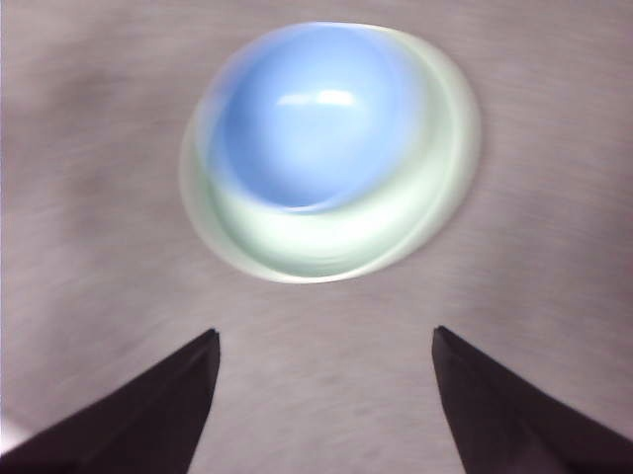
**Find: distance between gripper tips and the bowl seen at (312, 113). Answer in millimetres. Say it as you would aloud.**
Two hundred fifty-two millimetres

